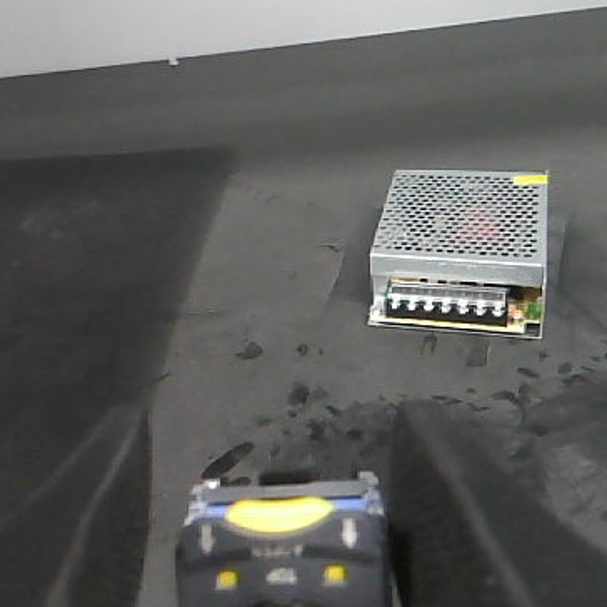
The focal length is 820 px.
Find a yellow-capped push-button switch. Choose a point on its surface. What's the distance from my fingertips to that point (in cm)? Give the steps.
Where the fingertips would meet: at (275, 460), depth: about 12.0 cm
Yellow-capped push-button switch: at (269, 516), depth: about 8.7 cm
Forward = object depth - fingertip depth = 8.7 - 12.0 = -3.3 cm
Right of the fingertips: about -0.1 cm
Down from the fingertips: about -0.3 cm
Straight-line distance = sqrt(forward^2 + right^2 + down^2) = sqrt((-3.3)^2 + (-0.1)^2 + (-0.3)^2) = 3.3 cm
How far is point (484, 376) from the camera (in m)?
0.440
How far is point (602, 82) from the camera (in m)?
0.741
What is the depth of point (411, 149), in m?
0.675
